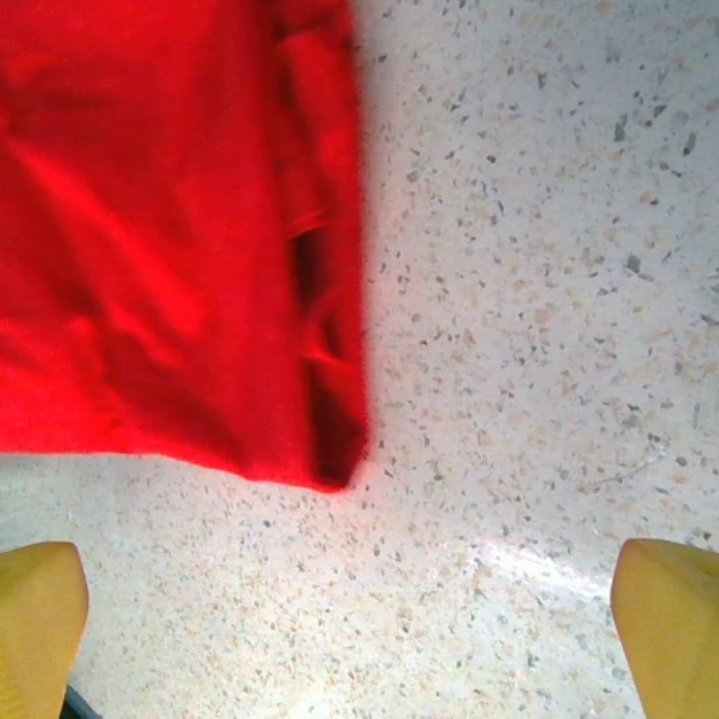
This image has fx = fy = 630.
distance from camera to the red cloth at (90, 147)?
a: 32.8 cm
b: 23.4 cm
c: 46.0 cm
Answer: b
How far does the red cloth sit to either side of the jaws?
a: right: 9.5 cm
b: left: 9.5 cm
Answer: b
